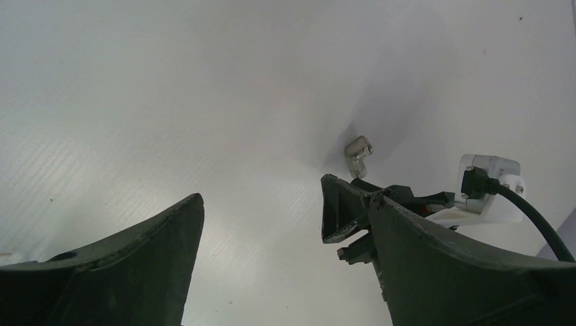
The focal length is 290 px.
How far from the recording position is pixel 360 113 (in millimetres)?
348

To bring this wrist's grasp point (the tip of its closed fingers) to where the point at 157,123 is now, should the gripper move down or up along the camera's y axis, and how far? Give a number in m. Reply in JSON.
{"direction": "up", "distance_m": 0.054}

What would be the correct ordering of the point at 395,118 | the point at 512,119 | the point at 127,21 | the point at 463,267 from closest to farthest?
1. the point at 463,267
2. the point at 127,21
3. the point at 395,118
4. the point at 512,119

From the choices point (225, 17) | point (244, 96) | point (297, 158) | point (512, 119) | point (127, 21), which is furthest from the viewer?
point (512, 119)

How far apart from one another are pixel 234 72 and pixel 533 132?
0.571 metres

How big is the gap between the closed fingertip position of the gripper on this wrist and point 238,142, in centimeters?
15.9

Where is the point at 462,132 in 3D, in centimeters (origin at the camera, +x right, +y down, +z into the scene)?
(26.5, -4.9, 44.4)

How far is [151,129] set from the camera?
256 mm

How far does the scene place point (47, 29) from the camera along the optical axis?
204 mm

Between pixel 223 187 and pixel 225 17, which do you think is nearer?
pixel 225 17

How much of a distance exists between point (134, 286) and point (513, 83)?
0.571 meters

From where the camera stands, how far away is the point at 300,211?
36.2cm

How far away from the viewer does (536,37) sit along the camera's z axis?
0.440 metres

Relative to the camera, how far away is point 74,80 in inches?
8.67

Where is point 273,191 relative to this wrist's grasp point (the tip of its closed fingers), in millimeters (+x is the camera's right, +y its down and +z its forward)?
(-17, 13, 185)

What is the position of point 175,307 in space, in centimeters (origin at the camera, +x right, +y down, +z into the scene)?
(-4.4, 5.5, 11.1)

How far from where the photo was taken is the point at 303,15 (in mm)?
278

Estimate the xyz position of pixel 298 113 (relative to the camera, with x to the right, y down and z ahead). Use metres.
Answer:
(0.010, -0.055, 0.312)

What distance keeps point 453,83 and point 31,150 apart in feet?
1.543

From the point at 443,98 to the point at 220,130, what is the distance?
0.309 m

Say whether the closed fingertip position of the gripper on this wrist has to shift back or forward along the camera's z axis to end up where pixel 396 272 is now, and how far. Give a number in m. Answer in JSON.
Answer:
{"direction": "back", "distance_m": 0.040}

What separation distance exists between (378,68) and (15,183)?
1.179 feet

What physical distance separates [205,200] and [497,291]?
0.910 ft

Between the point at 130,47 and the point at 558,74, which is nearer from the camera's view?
the point at 130,47

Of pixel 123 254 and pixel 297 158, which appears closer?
pixel 123 254

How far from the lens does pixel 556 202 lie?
696 mm

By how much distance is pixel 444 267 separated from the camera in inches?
2.99
